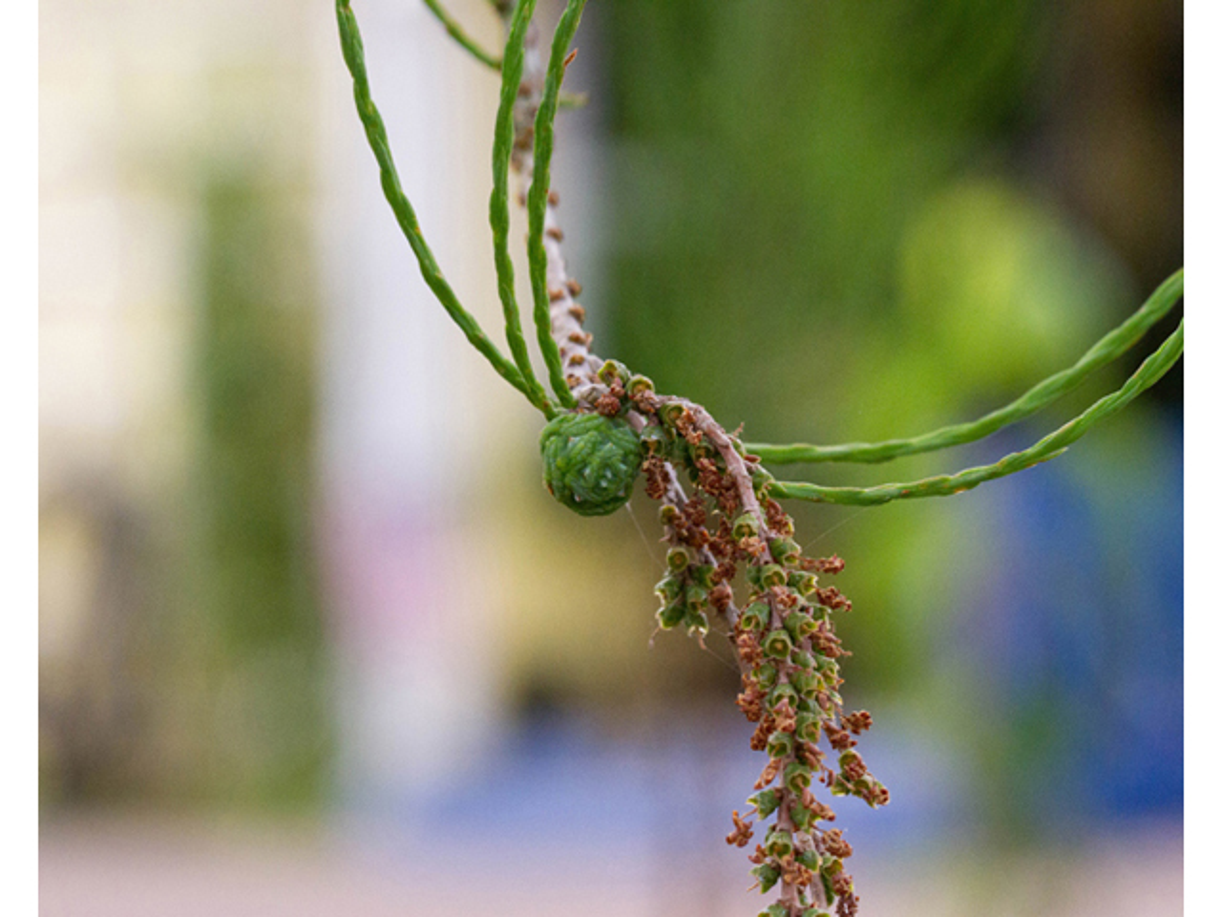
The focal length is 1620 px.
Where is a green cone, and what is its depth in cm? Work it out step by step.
Location: (589, 461)
Opposite edges: (556, 415), (621, 505)
Apparent size = sqrt((621 - 556)^2 + (505 - 415)^2) = 111 px
Real size: about 1.3 cm
Distance = focal length * real size / apparent size = 1620 * 1.3 / 111 = 19.0 cm
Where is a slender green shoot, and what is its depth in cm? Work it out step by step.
Location: (1003, 413)
Opposite edges: (770, 463), (1182, 295)
Apparent size = sqrt((1182 - 770)^2 + (463 - 295)^2) = 445 px
Real size: about 5.4 cm
Distance = focal length * real size / apparent size = 1620 * 5.4 / 445 = 19.7 cm
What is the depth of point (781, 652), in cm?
17.1
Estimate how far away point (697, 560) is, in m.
0.186
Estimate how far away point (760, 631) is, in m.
0.174
